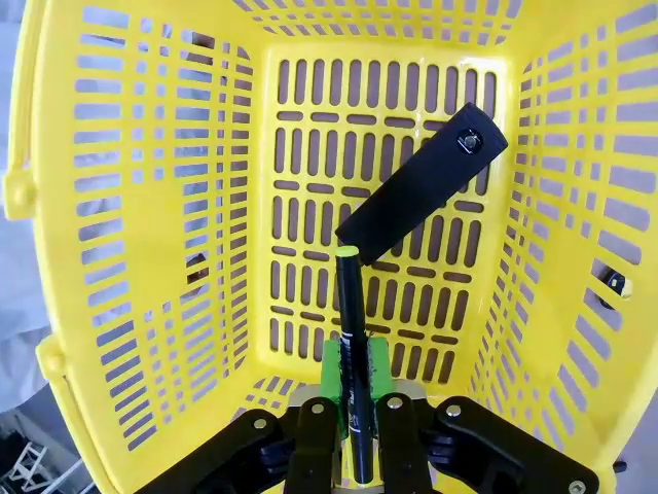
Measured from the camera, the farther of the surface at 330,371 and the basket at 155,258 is the basket at 155,258.
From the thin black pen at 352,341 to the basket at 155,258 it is 13.2 centimetres.
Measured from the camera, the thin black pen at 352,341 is 13.8 centimetres away.
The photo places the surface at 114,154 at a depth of 16.3 centimetres.
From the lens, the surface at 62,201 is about 13.9 centimetres away.
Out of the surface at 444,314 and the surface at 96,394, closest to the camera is the surface at 96,394.
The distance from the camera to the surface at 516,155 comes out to 22.3 centimetres.
